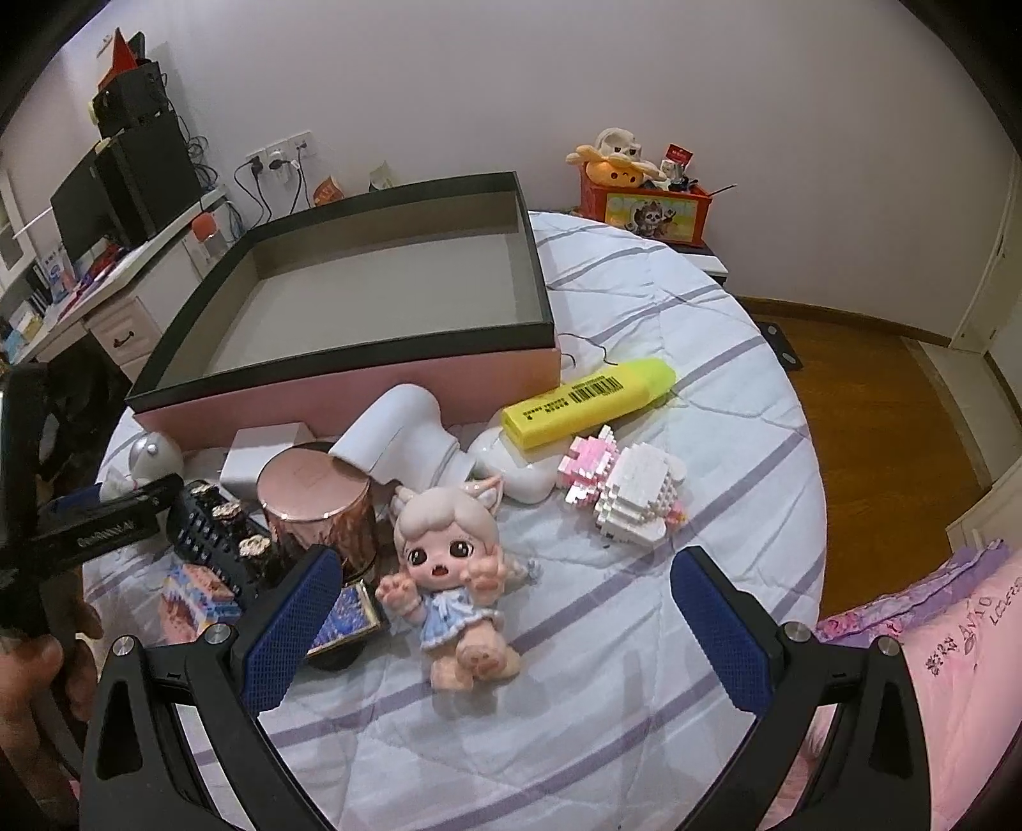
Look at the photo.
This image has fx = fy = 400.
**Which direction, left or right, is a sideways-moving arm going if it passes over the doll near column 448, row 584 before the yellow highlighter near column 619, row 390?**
right

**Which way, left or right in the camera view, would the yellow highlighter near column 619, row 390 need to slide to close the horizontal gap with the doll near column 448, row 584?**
left

